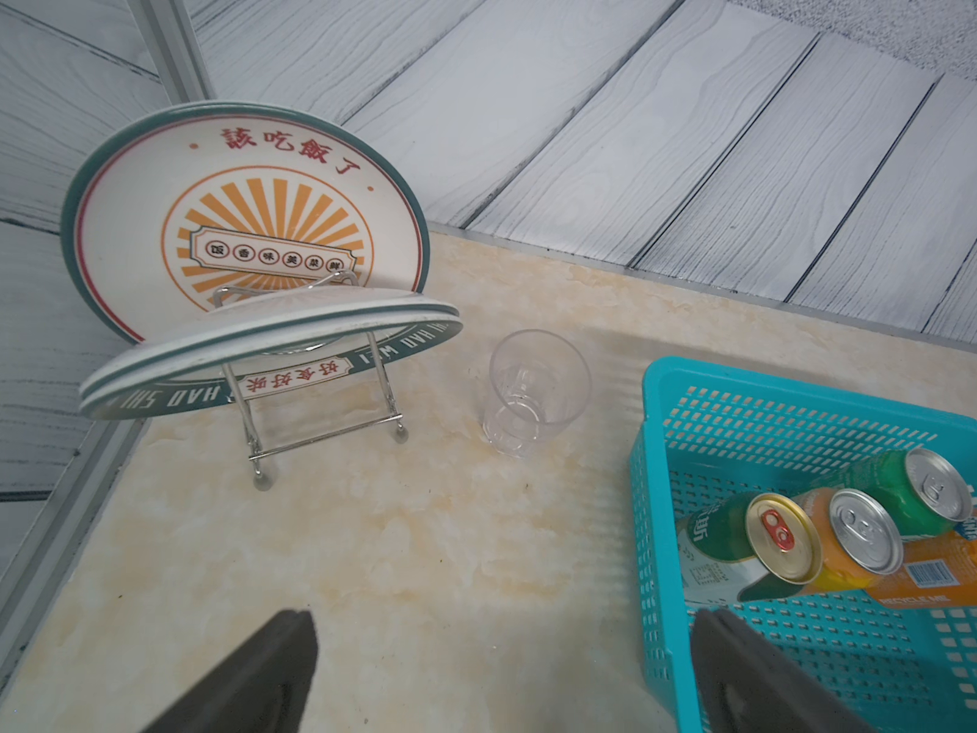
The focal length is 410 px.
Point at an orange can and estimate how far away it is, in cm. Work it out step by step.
Location: (955, 568)
Opposite edges: (963, 522), (966, 606)
Size in pixels = √((966 − 963)² + (606 − 522)²) = 84 px
Physical size ≈ 6.1 cm
Depth = focal length × physical size / size in pixels = 410 × 6.1 / 84 = 29.8 cm
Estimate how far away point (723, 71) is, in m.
0.372
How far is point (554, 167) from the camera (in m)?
0.451
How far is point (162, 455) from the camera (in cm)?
32.1
